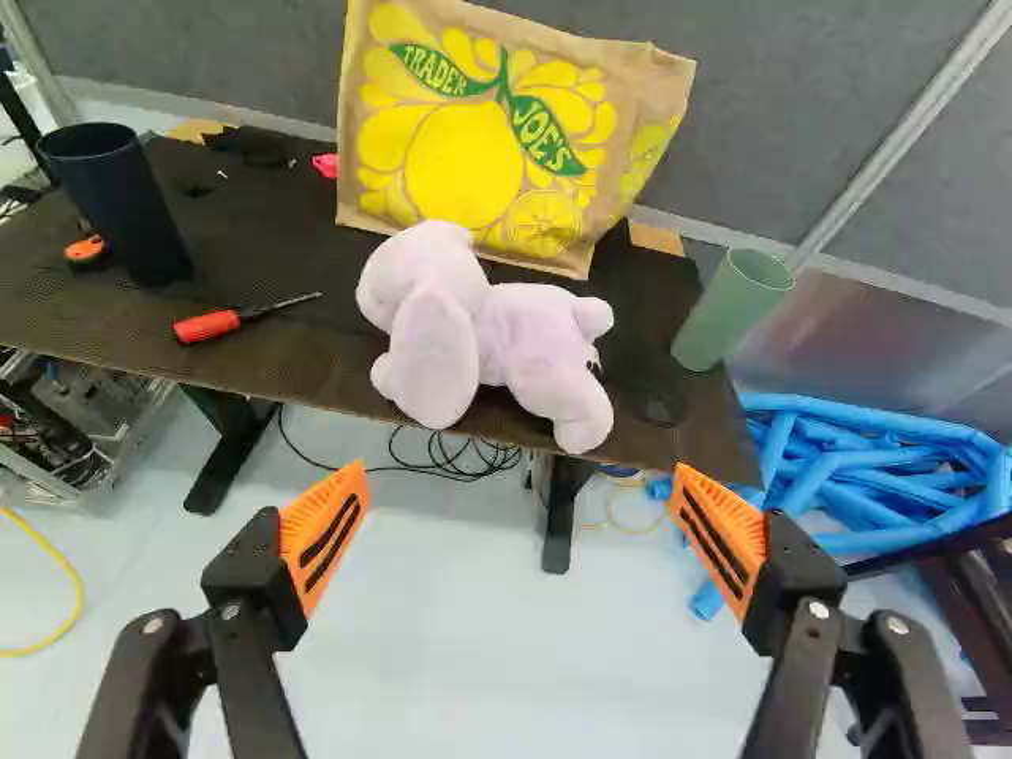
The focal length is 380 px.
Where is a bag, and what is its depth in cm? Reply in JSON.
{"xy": [517, 130], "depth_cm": 53.9}
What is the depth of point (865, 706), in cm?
10.0
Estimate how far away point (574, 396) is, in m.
0.387
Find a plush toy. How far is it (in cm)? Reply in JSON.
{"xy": [462, 332], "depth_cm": 32.9}
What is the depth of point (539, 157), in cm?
55.2
